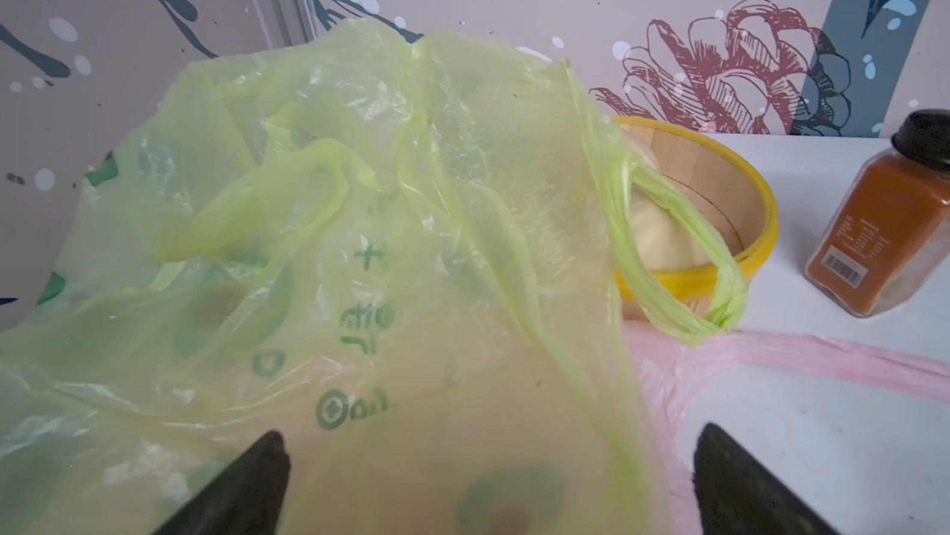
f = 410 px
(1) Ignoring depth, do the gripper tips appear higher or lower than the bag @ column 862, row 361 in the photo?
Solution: lower
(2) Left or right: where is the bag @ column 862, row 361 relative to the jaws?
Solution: right
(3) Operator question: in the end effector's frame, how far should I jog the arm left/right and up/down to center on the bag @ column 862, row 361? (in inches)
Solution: right 8.2 in, down 3.1 in
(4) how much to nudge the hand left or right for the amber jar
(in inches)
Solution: right 8.5 in
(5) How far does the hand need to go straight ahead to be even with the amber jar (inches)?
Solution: 4.7 in
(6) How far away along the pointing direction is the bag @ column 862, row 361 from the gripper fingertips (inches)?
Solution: 4.0 in
